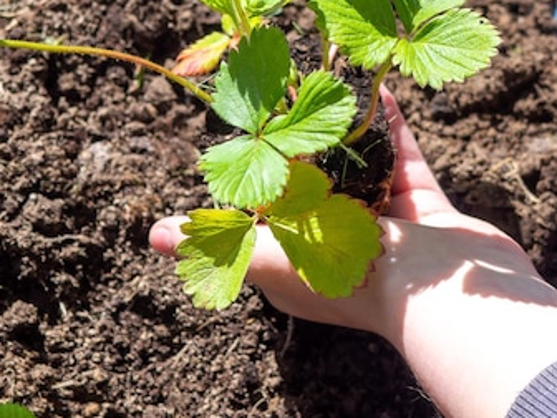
the green leaf at (325, 233) - width ... 6 cm
distance camera to the green leaf at (325, 233) ... 69 cm
